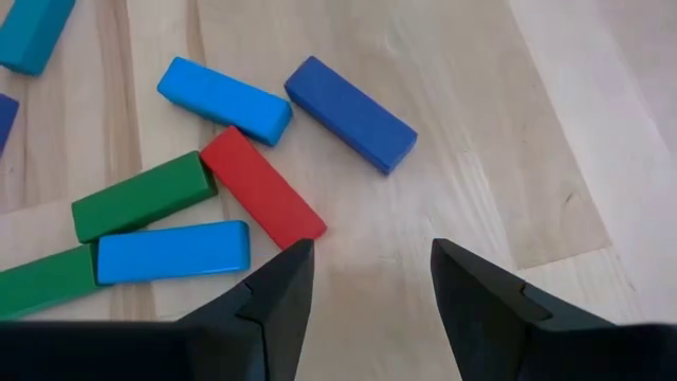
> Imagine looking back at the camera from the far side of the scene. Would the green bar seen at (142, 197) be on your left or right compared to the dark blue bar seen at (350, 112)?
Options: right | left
right
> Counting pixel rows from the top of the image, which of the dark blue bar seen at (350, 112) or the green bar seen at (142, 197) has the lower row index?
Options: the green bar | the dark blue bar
the dark blue bar
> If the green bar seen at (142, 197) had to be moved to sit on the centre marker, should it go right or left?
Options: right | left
right
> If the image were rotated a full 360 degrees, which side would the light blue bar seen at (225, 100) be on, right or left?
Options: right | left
left
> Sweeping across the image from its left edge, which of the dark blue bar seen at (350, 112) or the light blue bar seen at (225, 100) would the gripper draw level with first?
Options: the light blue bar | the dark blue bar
the light blue bar
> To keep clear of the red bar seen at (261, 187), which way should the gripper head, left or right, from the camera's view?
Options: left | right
right
